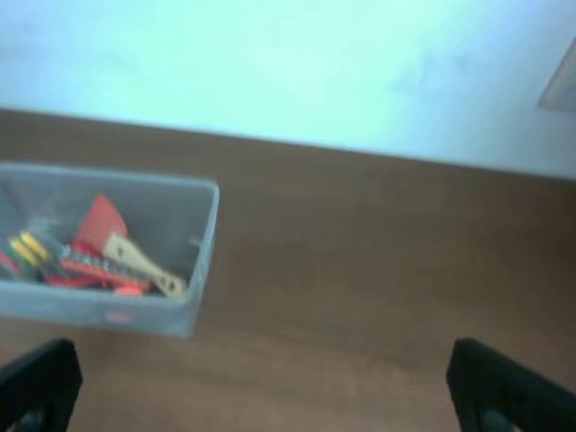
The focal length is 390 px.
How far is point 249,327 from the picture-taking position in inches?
18.60

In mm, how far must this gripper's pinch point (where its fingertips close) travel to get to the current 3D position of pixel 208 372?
372

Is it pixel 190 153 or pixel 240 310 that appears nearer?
pixel 240 310

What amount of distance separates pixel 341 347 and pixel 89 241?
0.354 meters

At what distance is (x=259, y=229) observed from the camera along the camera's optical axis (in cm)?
58.6

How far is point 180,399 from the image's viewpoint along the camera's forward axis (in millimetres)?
405

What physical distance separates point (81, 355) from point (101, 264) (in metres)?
0.111

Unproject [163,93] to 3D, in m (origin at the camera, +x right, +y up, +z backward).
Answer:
(-0.233, 0.231, -0.713)

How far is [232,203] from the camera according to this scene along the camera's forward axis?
619 mm

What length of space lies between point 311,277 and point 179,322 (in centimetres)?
19.0

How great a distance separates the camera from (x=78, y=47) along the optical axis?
0.667m

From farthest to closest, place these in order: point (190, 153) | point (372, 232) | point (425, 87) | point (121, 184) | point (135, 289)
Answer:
1. point (190, 153)
2. point (425, 87)
3. point (372, 232)
4. point (121, 184)
5. point (135, 289)

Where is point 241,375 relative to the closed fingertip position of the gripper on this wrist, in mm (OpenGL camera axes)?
(-45, -143, -336)

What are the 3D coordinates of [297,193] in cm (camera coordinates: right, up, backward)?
(1.4, 3.7, -64.8)

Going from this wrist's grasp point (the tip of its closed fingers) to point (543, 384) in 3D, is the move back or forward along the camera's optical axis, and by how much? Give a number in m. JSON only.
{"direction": "back", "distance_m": 0.024}

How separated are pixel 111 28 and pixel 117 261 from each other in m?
0.414

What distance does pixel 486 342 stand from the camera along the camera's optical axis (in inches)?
19.22

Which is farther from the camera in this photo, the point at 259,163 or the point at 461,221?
the point at 259,163

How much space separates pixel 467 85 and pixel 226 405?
1.954 ft

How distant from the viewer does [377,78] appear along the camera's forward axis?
657 mm

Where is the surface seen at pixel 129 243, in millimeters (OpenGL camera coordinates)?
(-208, -35, -494)

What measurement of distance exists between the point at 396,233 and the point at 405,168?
0.556ft

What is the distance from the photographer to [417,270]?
0.557m

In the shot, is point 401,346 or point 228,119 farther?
point 228,119

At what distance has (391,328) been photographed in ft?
1.608

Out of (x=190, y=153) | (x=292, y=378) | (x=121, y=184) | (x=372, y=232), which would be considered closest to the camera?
(x=292, y=378)

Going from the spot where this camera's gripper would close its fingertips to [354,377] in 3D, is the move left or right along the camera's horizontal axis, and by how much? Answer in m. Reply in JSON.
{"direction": "right", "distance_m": 0.081}
